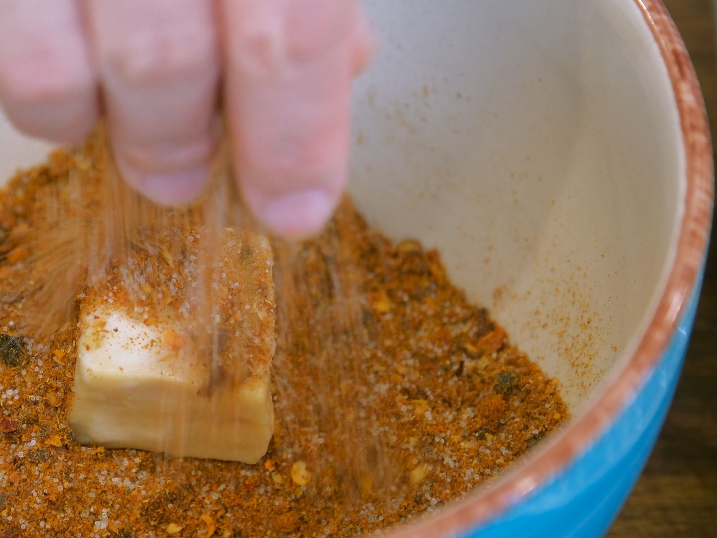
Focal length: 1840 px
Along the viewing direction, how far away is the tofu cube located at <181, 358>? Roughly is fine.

25 centimetres.

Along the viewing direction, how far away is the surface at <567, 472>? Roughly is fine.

20 centimetres.

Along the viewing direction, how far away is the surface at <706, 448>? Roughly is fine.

27 centimetres.

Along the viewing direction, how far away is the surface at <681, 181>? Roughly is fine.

22 centimetres.

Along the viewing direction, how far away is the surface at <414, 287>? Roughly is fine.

28 centimetres.

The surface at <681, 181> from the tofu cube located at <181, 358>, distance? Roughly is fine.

7 centimetres.

